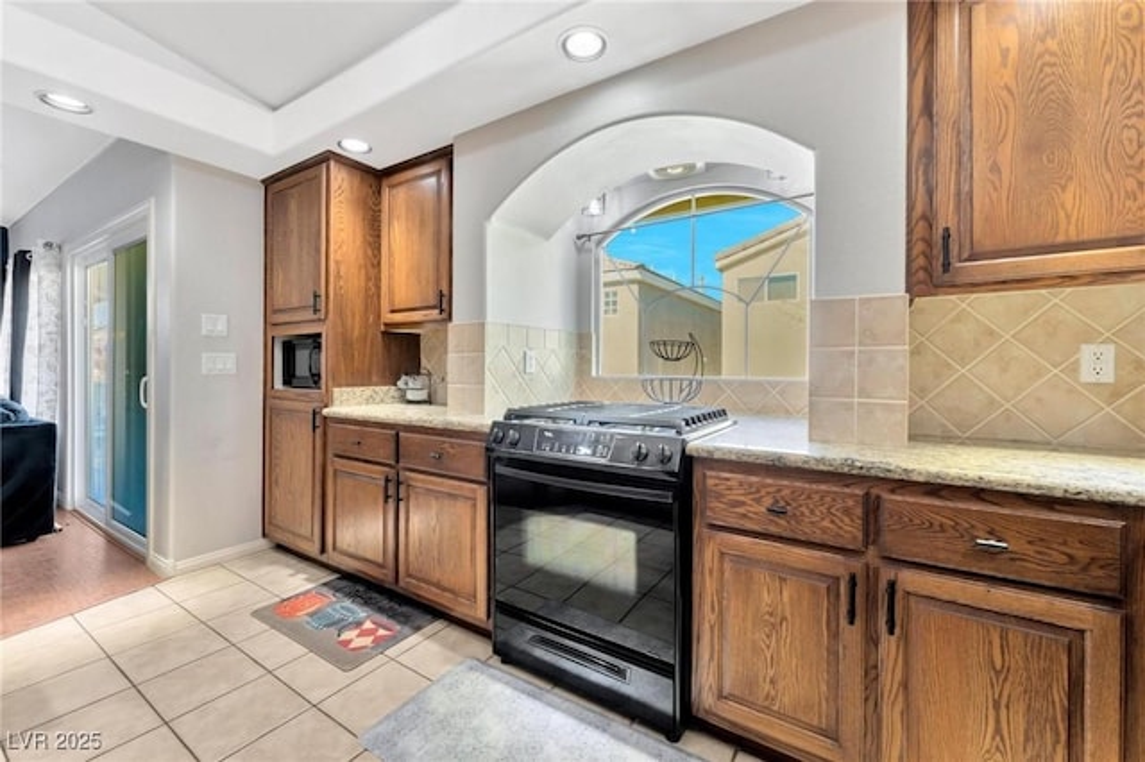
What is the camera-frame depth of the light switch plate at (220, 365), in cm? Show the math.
Opposite edges: (201, 363), (236, 363)
Real size parallel to the image plane ≈ 20.8 cm
Size in the image = 236 - 201 = 35 px
Focal length ≈ 490 px
Depth = focal length * real size / size in the image = 490 * 20.8 / 35 = 291.2 cm
